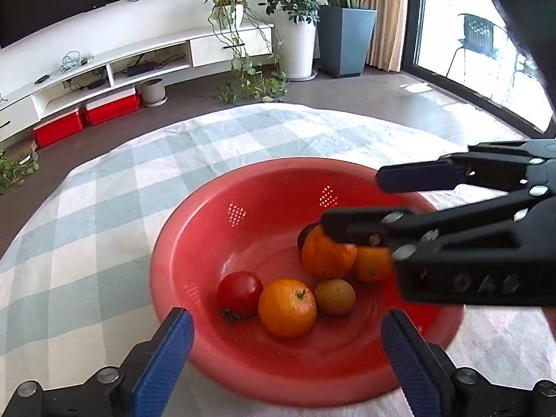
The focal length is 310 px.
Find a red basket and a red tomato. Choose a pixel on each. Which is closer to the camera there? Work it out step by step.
Red basket: at (245, 220), depth ≈ 24.4 cm
Red tomato: at (239, 292), depth ≈ 19.2 cm
Compare the depths: 19.2 < 24.4
Closer: red tomato
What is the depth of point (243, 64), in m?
1.686
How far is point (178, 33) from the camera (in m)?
1.625
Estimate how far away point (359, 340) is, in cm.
19.0
